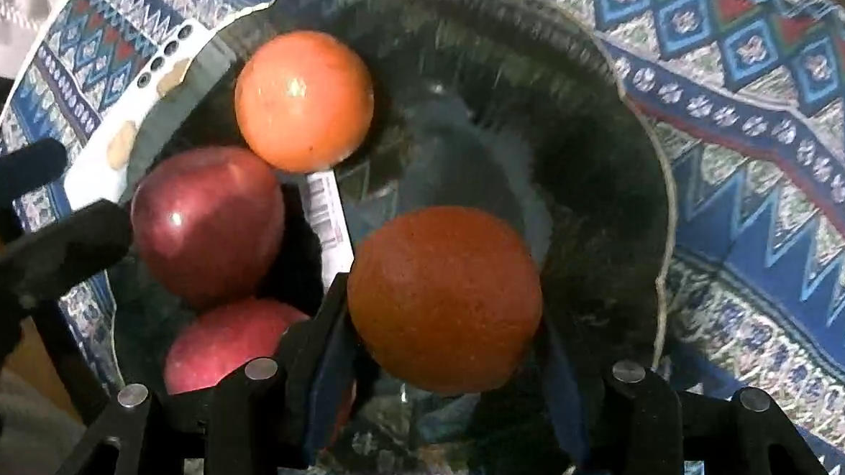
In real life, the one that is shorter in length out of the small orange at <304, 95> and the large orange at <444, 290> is the large orange.
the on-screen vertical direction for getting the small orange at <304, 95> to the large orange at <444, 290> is down
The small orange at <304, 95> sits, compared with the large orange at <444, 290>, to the left in the photo.
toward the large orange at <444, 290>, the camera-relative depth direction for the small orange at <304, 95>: closer
